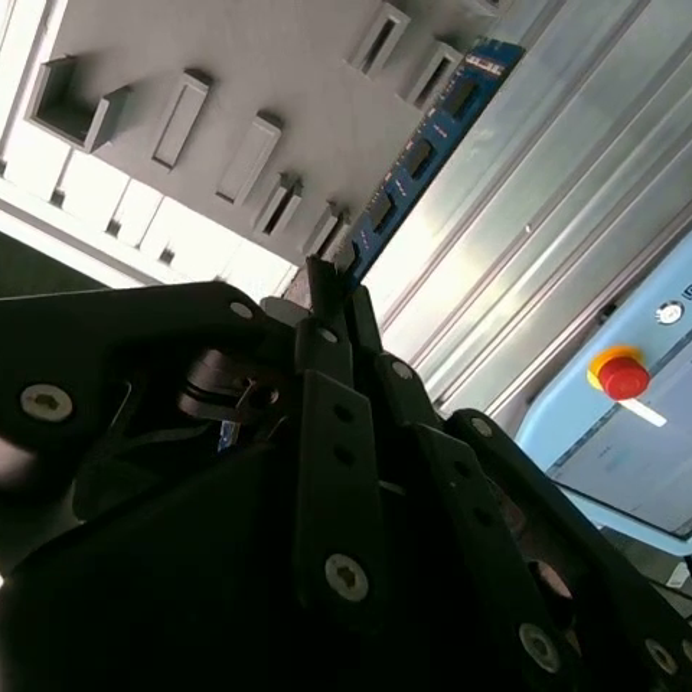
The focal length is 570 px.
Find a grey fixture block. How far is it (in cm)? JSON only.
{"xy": [84, 126], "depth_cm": 32.8}
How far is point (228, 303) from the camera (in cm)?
11.7
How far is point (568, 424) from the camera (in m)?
0.416
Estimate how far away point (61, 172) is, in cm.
36.5
